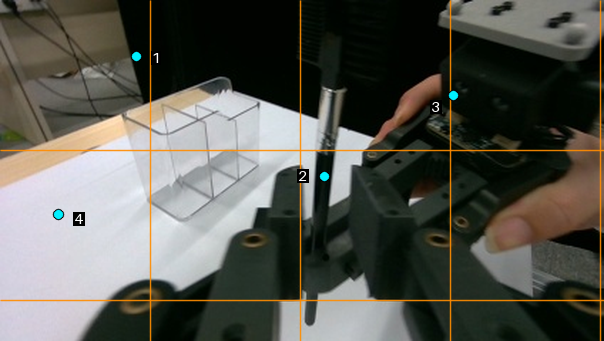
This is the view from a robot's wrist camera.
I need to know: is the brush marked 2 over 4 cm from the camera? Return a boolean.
true

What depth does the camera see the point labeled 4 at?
roughly 30.0 cm

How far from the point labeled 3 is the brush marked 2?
roughly 9.1 cm

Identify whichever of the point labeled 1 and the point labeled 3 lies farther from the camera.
the point labeled 1

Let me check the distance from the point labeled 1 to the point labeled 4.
roughly 113.1 cm

